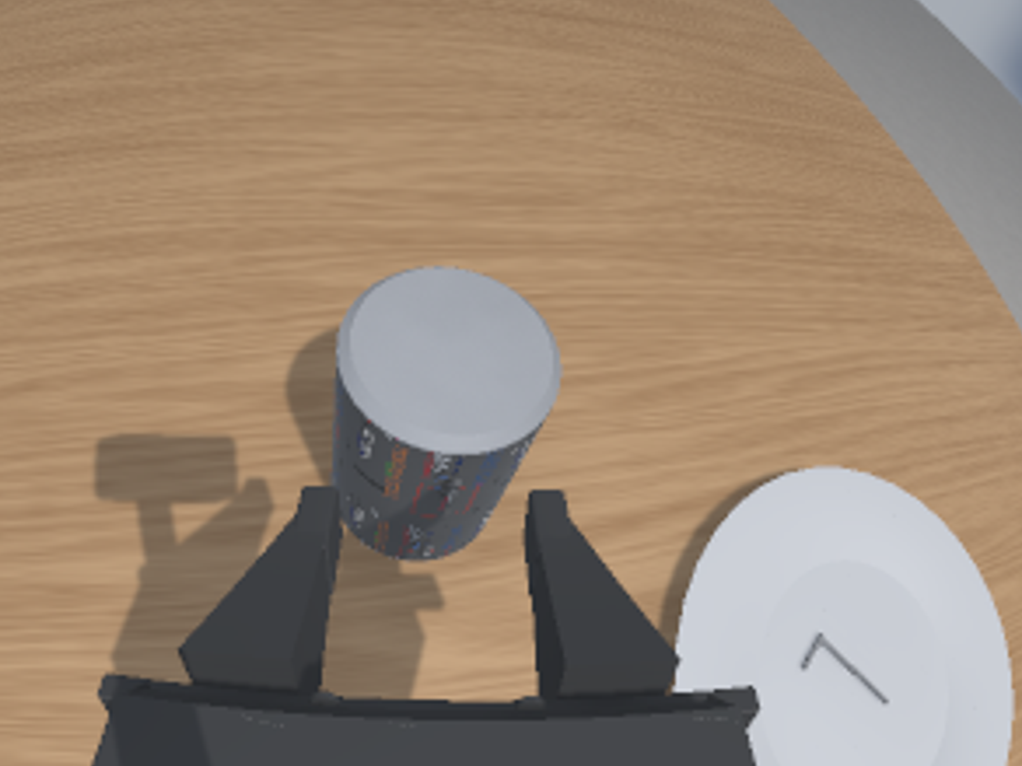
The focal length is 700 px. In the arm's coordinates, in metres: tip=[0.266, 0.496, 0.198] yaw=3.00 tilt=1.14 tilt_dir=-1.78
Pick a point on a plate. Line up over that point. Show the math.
Plate: pixel (820, 725)
Spot straight below the gripper: (387, 631)
Error right in the picture ≈ 0.207 m
Error up in the picture ≈ -0.048 m
Picture right, in the arm's axes = (cos(yaw), sin(yaw)) = (cos(3.00), sin(3.00)) = (-0.990, 0.141)
Picture up, in the arm's axes = (-sin(yaw), cos(yaw)) = (-0.141, -0.990)
Move = error right * picture right + error up * picture up = 0.207 * (-0.990, 0.141) + (-0.048) * (-0.141, -0.990) = (-0.198, 0.077) m
Goal = tip + move = (0.266, 0.496) + (-0.198, 0.077) = (0.068, 0.573) m
Length of the move = sqrt((-0.198)^2 + 0.077^2) = 0.212 m
Lined up before moving (within 0.02 m)? 0.212 >= 0.02, so no
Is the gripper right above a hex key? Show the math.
Hex key: pixel (841, 662)
Spot straight below the gripper: (387, 631)
Error right in the picture ≈ 0.224 m
Error up in the picture ≈ -0.019 m
Picture right, in the arm's axes = (cos(yaw), sin(yaw)) = (cos(3.00), sin(3.00)) = (-0.990, 0.141)
Picture up, in the arm's axes = (-sin(yaw), cos(yaw)) = (-0.141, -0.990)
Move = error right * picture right + error up * picture up = 0.224 * (-0.990, 0.141) + (-0.019) * (-0.141, -0.990) = (-0.219, 0.050) m
Goal = tip + move = (0.266, 0.496) + (-0.219, 0.050) = (0.047, 0.546) m
Length of the move = sqrt((-0.219)^2 + 0.050^2) = 0.225 m
Lined up (within 0.02 m)? 0.225 >= 0.02, so no
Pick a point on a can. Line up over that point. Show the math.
Can: pixel (435, 407)
Spot straight below the gripper: (387, 631)
Error right in the picture ≈ 0.003 m
Error up in the picture ≈ 0.044 m
Picture right, in the arm's axes = (cos(yaw), sin(yaw)) = (cos(3.00), sin(3.00)) = (-0.990, 0.141)
Picture up, in the arm's axes = (-sin(yaw), cos(yaw)) = (-0.141, -0.990)
Move = error right * picture right + error up * picture up = 0.003 * (-0.990, 0.141) + 0.044 * (-0.141, -0.990) = (-0.009, -0.043) m
Goal = tip + move = (0.266, 0.496) + (-0.009, -0.043) = (0.257, 0.453) m
Length of the move = sqrt((-0.009)^2 + (-0.043)^2) = 0.044 m
Lined up before moving (within 0.02 m)? 0.044 >= 0.02, so no
